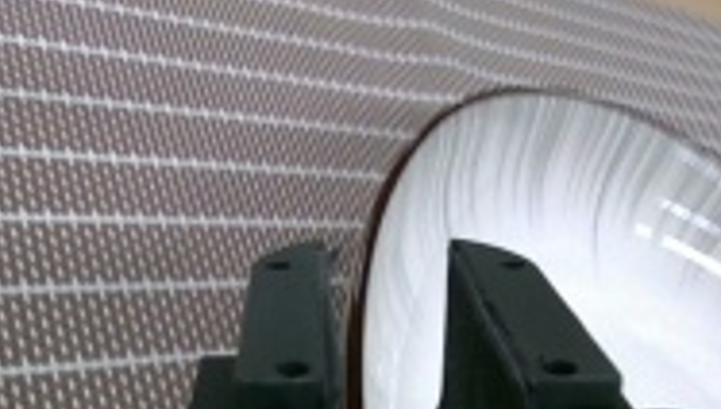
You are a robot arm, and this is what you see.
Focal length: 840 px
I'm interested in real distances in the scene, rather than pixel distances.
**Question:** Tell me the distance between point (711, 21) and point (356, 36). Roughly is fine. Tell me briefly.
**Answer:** Around 232 mm.

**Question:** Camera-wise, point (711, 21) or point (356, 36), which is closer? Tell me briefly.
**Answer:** That would be point (356, 36).

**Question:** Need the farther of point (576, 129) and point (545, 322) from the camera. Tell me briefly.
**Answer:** I think point (576, 129).

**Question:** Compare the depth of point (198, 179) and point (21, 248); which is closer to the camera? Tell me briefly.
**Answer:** The nearer one is point (21, 248).

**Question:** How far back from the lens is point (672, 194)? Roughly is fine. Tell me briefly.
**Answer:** About 200 mm.

